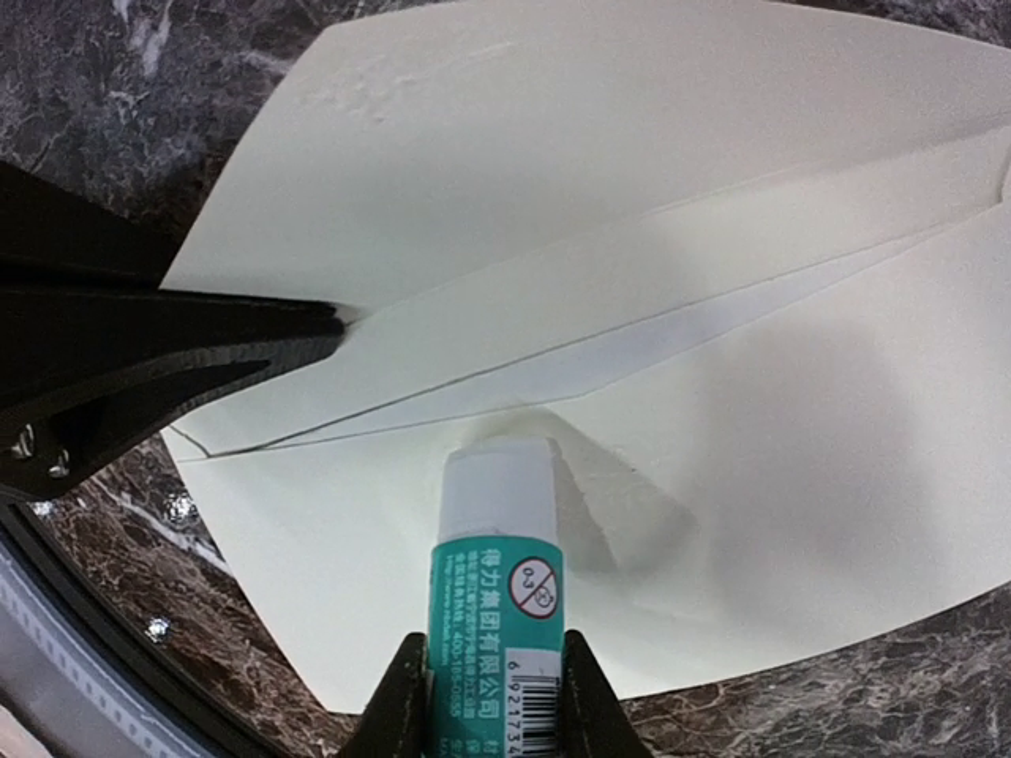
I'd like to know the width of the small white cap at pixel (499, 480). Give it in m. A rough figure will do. 0.02 meters
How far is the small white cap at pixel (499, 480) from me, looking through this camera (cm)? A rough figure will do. 9 centimeters
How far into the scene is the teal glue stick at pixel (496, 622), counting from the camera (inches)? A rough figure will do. 3 inches
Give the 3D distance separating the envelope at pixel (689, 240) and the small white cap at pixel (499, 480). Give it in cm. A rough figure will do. 5 centimeters
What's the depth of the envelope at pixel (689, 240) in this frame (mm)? 89 millimeters
